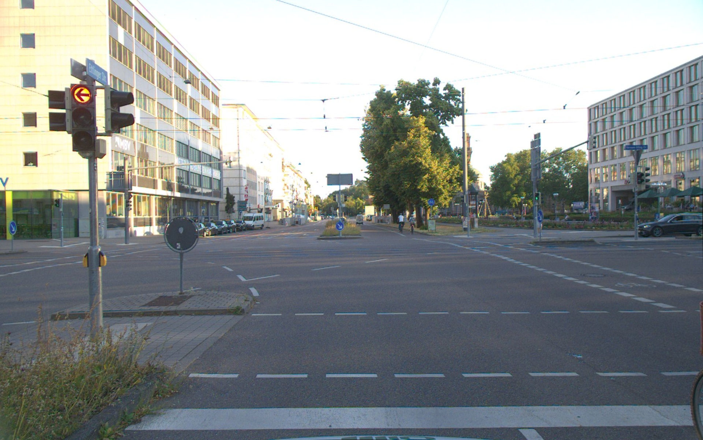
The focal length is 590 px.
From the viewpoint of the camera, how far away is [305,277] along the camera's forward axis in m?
15.4

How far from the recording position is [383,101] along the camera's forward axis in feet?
223

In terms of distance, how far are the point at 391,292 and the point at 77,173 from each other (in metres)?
47.5

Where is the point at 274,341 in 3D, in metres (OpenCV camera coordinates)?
(-1.07, 1.55, 7.69)

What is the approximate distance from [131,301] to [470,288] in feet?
23.4

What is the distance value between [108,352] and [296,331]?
3712 millimetres

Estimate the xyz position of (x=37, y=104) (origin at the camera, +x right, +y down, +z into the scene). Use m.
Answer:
(-28.25, -9.45, 52.29)

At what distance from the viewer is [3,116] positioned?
52221mm

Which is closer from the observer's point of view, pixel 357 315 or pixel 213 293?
pixel 357 315

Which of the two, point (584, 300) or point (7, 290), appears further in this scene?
point (7, 290)

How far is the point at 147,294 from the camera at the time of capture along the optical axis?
11614 millimetres

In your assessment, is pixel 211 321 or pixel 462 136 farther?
pixel 462 136

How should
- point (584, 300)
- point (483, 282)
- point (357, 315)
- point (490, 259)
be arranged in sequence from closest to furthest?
point (357, 315)
point (584, 300)
point (483, 282)
point (490, 259)

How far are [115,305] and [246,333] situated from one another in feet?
10.8

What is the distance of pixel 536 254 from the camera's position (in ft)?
69.7

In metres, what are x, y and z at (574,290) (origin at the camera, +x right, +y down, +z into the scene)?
(4.67, 1.51, 12.69)

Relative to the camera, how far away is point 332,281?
14341 millimetres

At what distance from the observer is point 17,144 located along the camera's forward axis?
52.2 m

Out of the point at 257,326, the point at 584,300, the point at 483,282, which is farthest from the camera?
the point at 483,282

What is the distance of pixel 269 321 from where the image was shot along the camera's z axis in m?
9.03

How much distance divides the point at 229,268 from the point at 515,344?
481 inches

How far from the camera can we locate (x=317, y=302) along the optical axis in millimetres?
11074

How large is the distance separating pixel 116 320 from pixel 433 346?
5.22m
